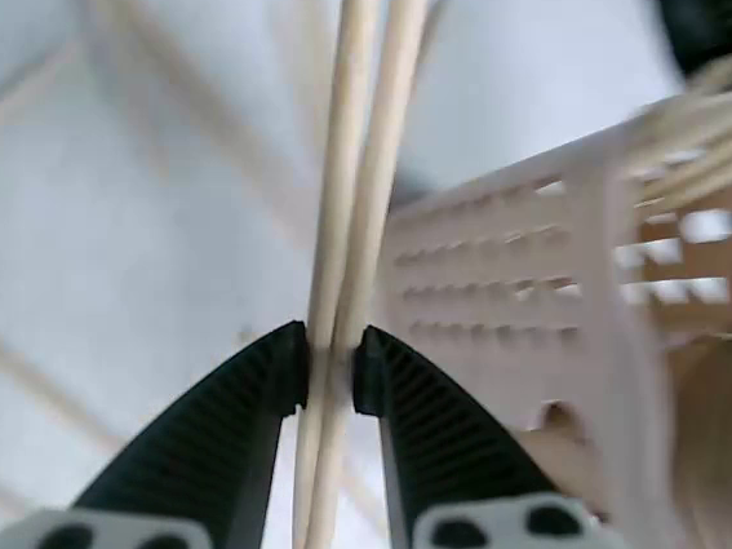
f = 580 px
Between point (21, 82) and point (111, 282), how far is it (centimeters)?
8.4
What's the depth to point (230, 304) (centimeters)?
25.8
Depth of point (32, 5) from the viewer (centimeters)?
22.5
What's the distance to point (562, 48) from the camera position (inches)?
13.7
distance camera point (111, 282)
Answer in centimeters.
23.6
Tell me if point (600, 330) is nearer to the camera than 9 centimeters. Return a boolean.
False
